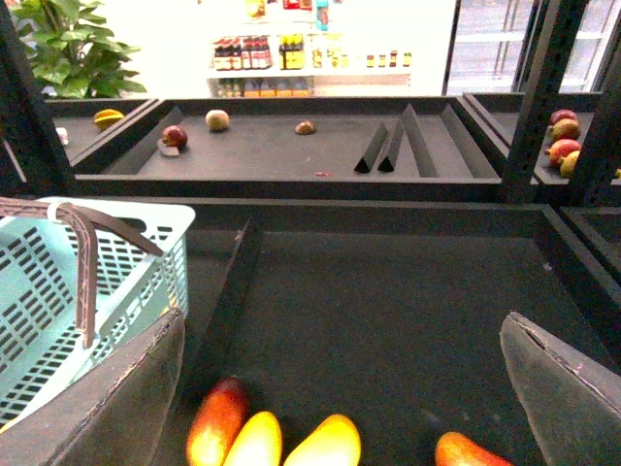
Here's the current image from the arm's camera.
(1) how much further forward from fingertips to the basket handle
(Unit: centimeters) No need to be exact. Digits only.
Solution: 26
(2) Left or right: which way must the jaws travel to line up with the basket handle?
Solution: left
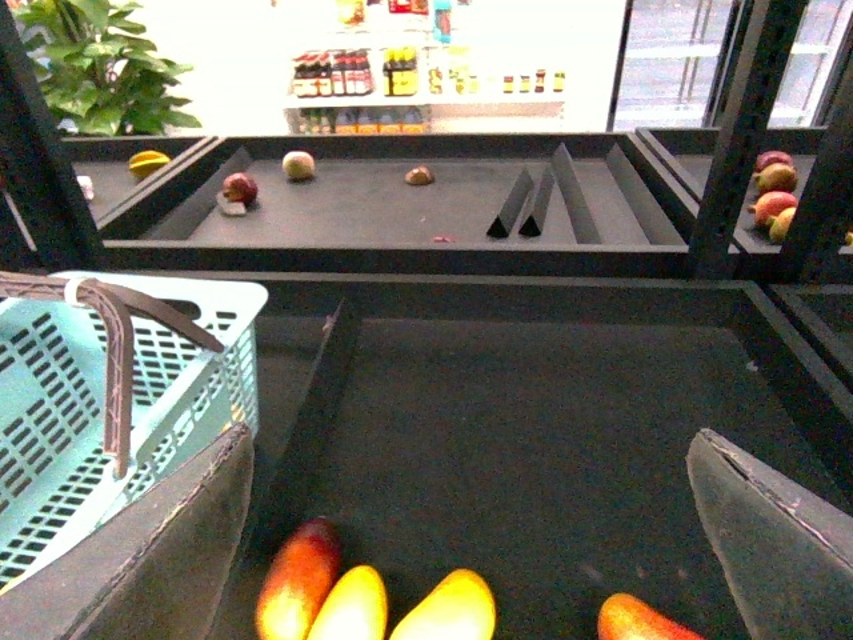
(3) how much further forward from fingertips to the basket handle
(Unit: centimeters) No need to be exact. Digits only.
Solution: 26
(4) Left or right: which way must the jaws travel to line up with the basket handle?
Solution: left
